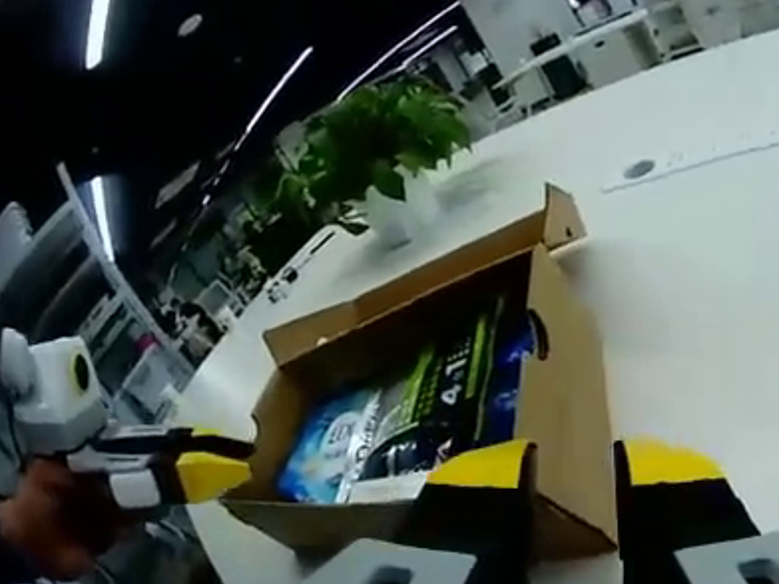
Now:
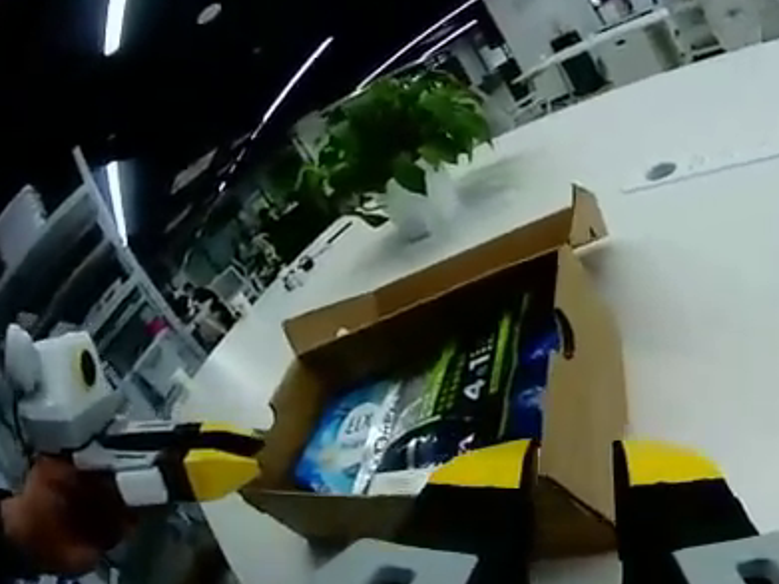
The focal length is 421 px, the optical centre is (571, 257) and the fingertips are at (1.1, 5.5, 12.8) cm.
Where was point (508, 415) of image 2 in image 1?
[484, 420]
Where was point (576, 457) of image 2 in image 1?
[559, 460]
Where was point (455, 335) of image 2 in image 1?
[432, 341]
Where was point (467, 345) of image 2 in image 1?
[444, 350]
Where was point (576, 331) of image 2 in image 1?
[550, 332]
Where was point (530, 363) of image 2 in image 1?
[506, 366]
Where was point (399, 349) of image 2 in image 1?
[378, 357]
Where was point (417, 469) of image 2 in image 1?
[397, 476]
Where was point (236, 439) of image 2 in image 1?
[226, 443]
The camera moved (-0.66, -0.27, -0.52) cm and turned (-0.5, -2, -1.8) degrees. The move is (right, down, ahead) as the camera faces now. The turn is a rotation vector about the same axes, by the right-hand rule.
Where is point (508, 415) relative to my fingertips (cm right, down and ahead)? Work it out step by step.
In image 1: (484, 420)
Lens distortion: too large to triangulate
Depth by eye ~ 20.3 cm
Right of the camera ~ -3.2 cm
Down from the camera ~ 8.1 cm
From the fingertips = (right, down, depth) - fingertips = (-3.2, 8.1, 20.3) - (1.1, 5.5, 12.8) = (-4.3, 2.6, 7.5) cm
Between the fingers? no
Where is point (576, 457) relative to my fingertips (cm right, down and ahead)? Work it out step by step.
In image 1: (559, 460)
Lens distortion: too large to triangulate
Depth by eye ~ 15.7 cm
Right of the camera ~ 0.2 cm
Down from the camera ~ 8.1 cm
From the fingertips = (right, down, depth) - fingertips = (0.2, 8.1, 15.7) - (1.1, 5.5, 12.8) = (-0.9, 2.6, 2.9) cm
Between the fingers? no
